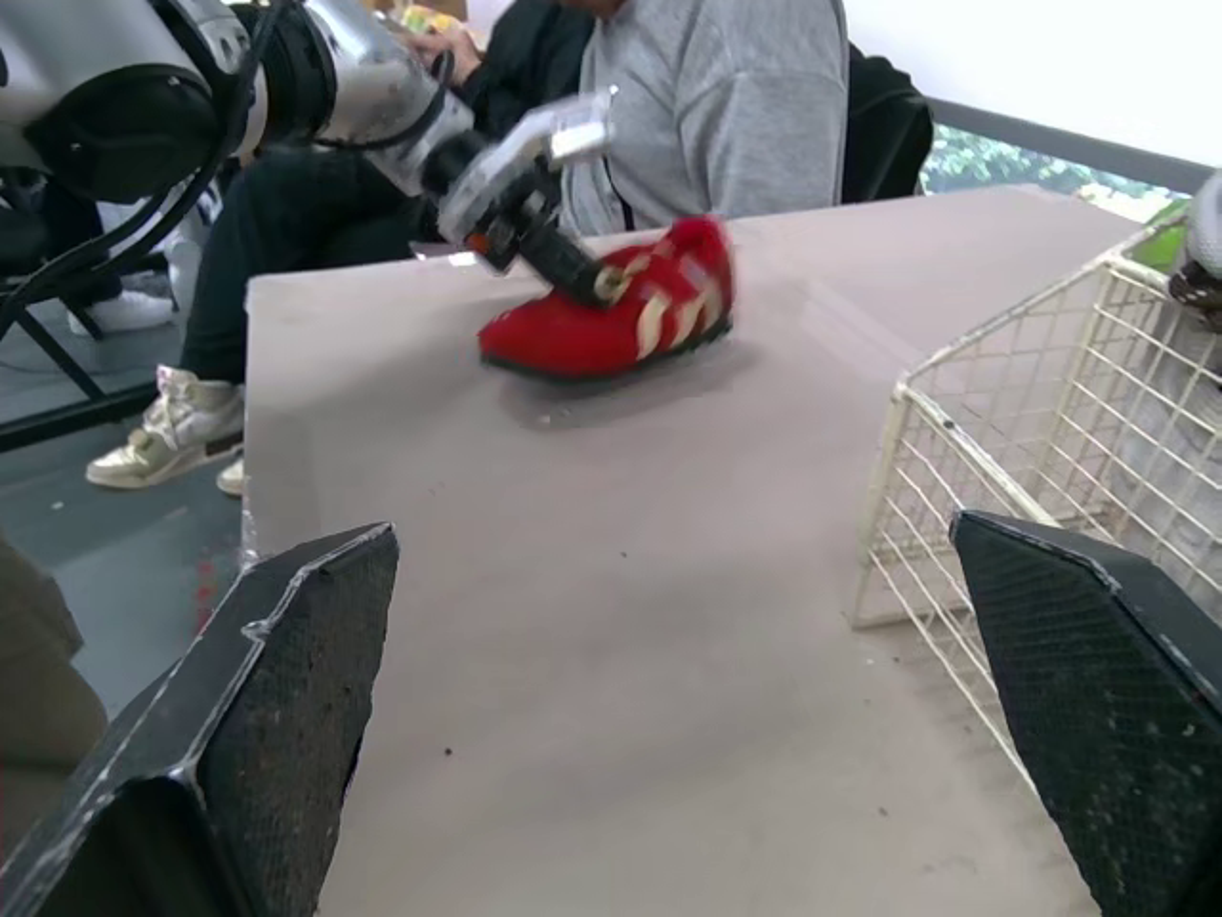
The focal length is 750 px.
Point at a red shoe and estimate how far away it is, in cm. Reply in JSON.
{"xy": [673, 306], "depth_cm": 41.9}
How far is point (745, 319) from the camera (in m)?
0.485
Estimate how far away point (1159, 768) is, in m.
0.063
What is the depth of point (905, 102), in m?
0.804
